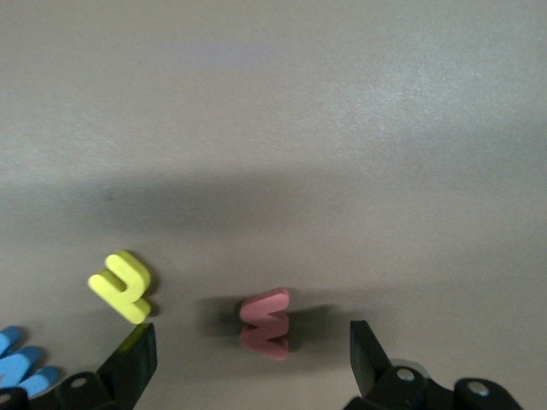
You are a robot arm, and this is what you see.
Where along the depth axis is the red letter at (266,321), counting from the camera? 163 mm
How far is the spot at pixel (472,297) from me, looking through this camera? 165 mm
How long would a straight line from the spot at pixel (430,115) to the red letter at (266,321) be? 125 mm
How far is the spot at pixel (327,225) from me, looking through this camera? 162 mm
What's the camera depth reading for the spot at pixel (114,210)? 165 mm
